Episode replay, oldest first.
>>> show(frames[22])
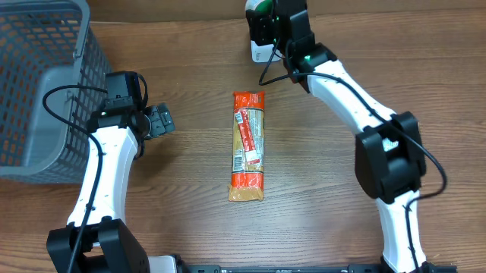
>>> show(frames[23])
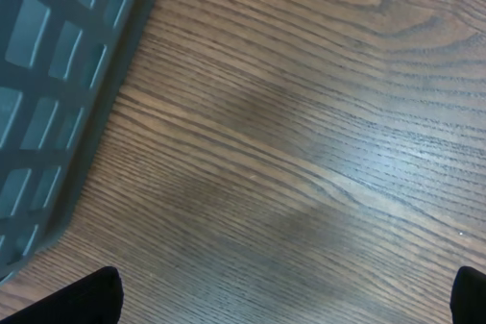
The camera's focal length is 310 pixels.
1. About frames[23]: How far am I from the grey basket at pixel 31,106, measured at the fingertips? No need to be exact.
13 centimeters
